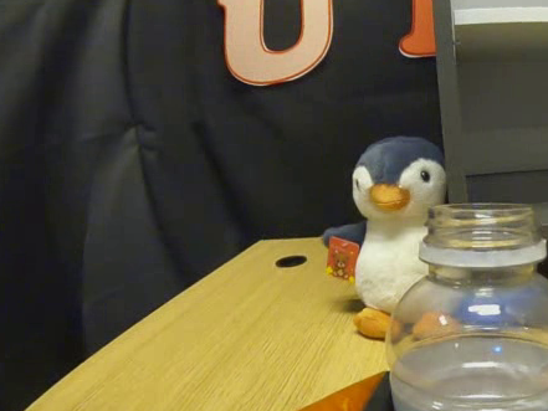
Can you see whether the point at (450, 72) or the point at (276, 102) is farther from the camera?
The point at (276, 102).
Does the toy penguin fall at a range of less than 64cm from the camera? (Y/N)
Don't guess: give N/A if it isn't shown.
Y.
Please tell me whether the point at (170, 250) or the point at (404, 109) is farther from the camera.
The point at (170, 250).
